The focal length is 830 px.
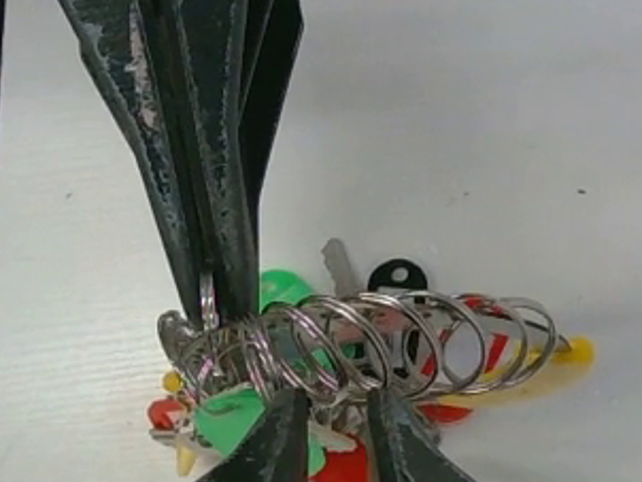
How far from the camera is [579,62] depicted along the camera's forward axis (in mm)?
332

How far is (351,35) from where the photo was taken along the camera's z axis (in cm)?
35.1

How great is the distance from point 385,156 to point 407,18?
6.4 cm

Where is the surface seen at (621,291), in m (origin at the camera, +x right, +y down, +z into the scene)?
(0.108, 0.018, 0.294)

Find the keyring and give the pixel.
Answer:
(402,338)

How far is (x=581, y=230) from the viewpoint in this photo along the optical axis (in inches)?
11.99

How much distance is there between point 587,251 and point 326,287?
9.7 cm

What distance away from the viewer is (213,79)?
14.5cm

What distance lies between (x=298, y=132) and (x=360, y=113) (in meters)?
0.03

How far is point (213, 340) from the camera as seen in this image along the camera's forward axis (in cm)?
16.2

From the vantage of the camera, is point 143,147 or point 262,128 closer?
point 143,147

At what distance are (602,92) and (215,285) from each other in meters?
0.22

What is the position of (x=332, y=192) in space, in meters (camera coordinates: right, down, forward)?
(0.005, -0.018, 0.324)

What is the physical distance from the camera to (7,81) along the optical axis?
36.5cm

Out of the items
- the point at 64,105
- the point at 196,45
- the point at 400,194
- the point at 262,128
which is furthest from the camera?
the point at 64,105

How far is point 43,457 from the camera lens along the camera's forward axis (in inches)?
11.75

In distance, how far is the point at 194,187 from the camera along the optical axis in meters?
0.15

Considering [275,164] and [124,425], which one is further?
[275,164]
